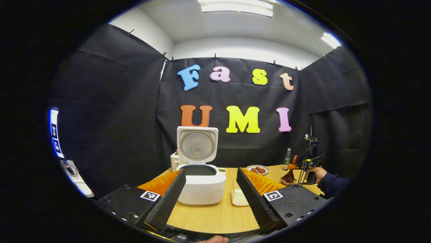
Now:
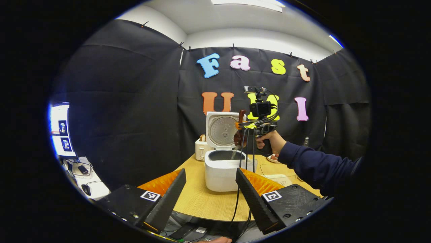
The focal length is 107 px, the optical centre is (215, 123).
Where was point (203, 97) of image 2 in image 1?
[181, 110]
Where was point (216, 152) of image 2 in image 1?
[188, 166]
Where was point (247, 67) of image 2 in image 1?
[228, 79]
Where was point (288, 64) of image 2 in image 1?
[271, 74]
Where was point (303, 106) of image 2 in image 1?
[285, 116]
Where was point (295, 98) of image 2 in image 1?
[277, 109]
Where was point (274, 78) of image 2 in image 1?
[255, 89]
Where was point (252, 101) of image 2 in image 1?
[231, 114]
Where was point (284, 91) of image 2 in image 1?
[265, 103]
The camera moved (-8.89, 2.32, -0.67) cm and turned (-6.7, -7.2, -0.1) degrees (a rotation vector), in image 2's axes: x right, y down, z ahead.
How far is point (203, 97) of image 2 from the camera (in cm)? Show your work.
In image 1: (181, 110)
Lens distortion: small
With the camera's turn undone = (181, 110) rotated by (6.7, 7.2, 0.1) degrees = (195, 98)
Parallax in x = 195 - 203 = -8 px, too small to triangulate
Estimated depth: about 108.3 cm
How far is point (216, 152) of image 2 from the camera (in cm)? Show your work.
In image 1: (188, 166)
Lens distortion: too large to triangulate
Estimated depth: about 59.8 cm
